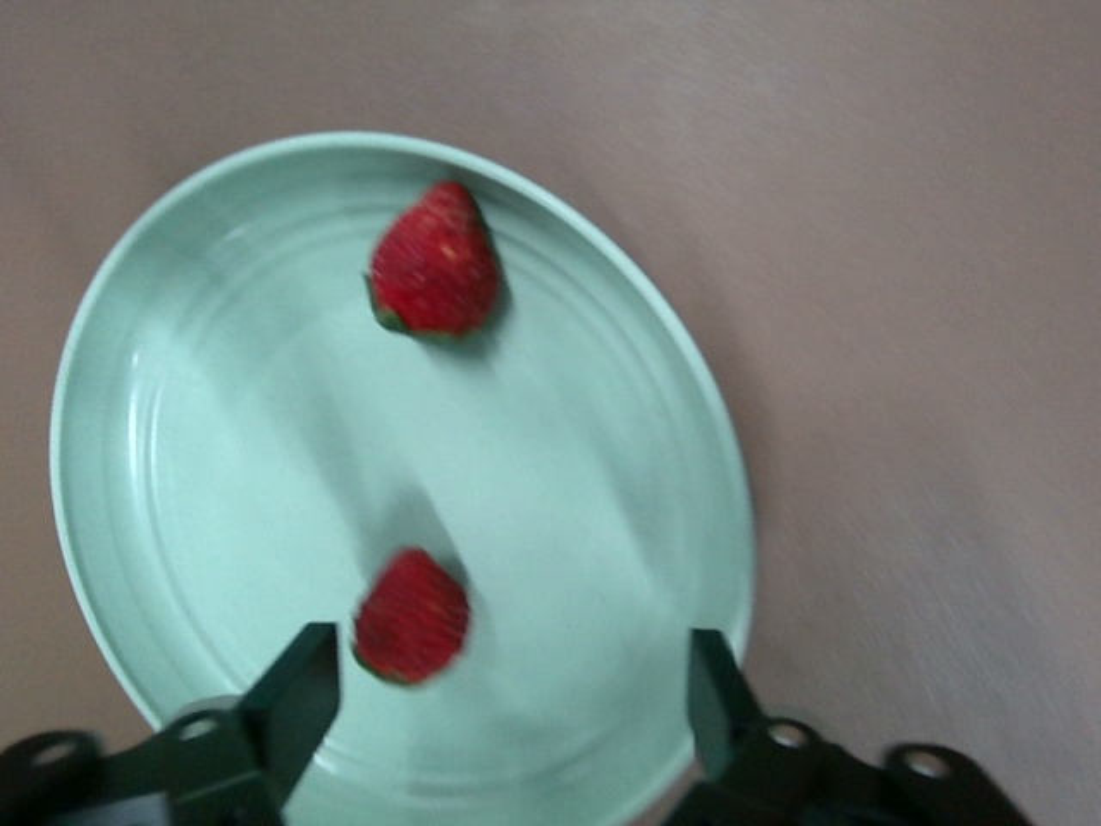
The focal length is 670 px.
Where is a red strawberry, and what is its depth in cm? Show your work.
Pixel: (415, 615)
Edges: (378, 677), (446, 571)
Apparent span = sqrt((446 - 378)^2 + (677 - 571)^2) = 126 px
Actual span: about 3.2 cm
Distance = focal length * actual span / apparent span = 670 * 3.2 / 126 = 17.0 cm
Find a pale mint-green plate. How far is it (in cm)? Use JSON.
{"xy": [253, 439], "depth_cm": 20.0}
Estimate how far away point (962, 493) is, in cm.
16.0
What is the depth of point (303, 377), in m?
0.19
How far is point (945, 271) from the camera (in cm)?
15.2
